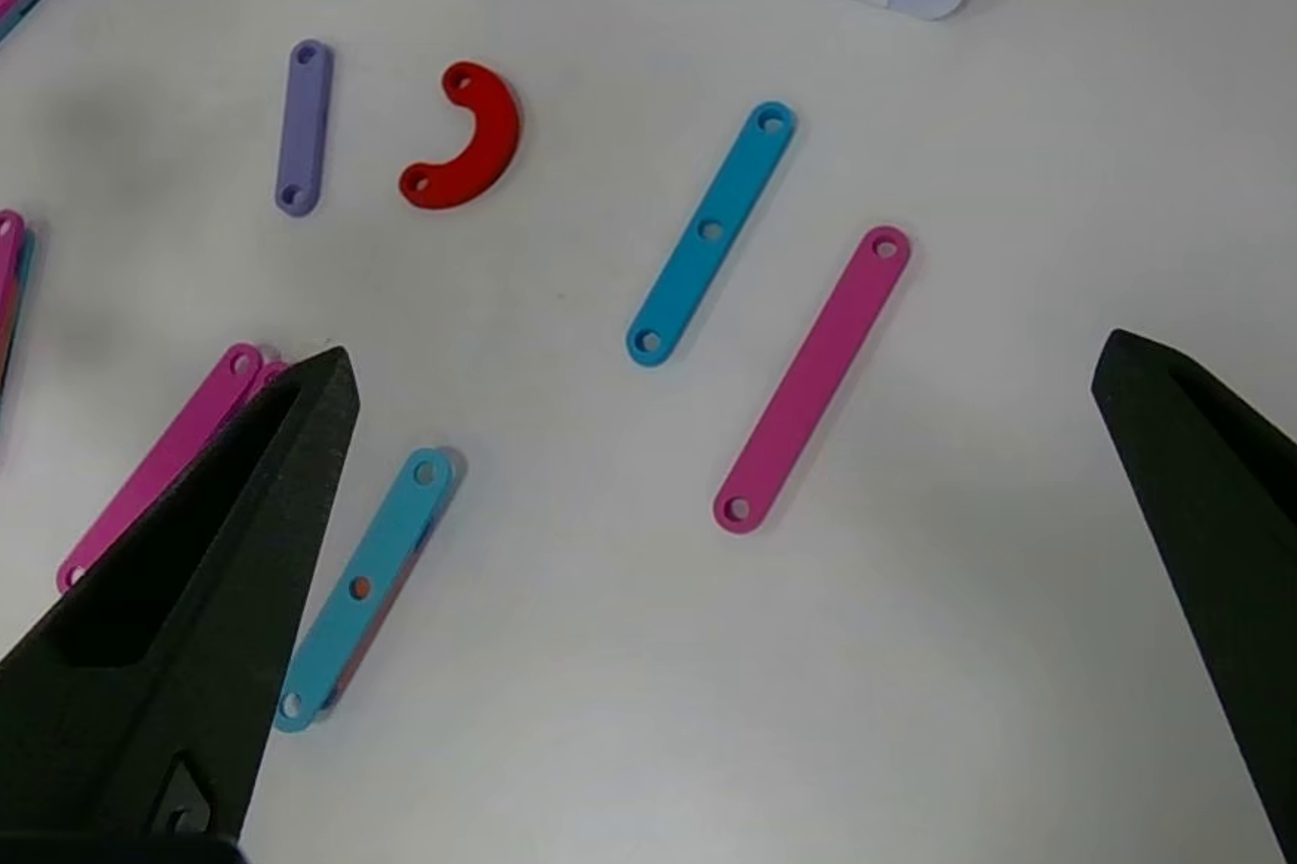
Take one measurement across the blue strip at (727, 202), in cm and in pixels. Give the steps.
Physical size ≈ 12.0 cm
Edges: (638, 363), (782, 104)
Size in the image = √((782 − 638)² + (363 − 104)²) = 296 px
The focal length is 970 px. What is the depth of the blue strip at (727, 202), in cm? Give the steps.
Distance = focal length × physical size ÷ size in the image = 970 × 12.0 ÷ 296 = 39.3 cm
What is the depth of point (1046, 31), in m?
0.38
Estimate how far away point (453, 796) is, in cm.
35.3
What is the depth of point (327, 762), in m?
0.37
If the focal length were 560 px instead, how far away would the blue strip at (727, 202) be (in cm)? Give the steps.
Distance = focal length × physical size ÷ size in the image = 560 × 12.0 ÷ 296 = 22.7 cm
